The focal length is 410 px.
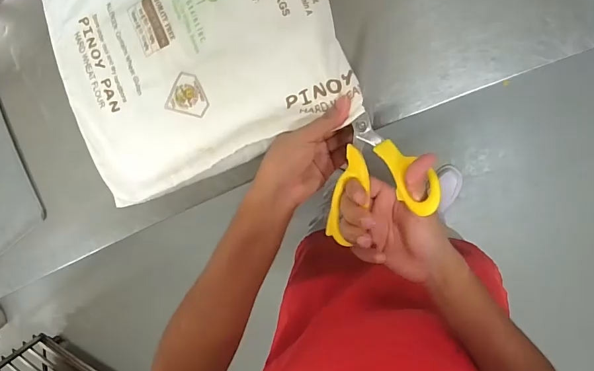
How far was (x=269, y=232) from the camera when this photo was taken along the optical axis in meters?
0.42

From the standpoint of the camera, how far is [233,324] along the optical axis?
0.41m

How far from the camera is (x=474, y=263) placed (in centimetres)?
65.3

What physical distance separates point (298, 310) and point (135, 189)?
298 mm

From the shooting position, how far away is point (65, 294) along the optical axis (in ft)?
7.00

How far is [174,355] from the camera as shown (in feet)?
1.24

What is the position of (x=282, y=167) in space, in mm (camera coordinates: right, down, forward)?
(-15, -19, 417)

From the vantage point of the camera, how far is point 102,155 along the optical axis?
567 millimetres

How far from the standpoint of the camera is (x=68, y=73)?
0.55m

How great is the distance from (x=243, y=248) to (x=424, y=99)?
10.49 inches

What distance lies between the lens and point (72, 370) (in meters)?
2.23

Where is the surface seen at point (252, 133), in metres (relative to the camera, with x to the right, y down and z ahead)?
(-0.051, -0.061, 0.468)

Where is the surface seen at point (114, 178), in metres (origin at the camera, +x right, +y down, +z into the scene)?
(-0.272, -0.014, 0.566)

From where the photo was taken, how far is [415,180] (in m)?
0.35

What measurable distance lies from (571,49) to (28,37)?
0.83 metres
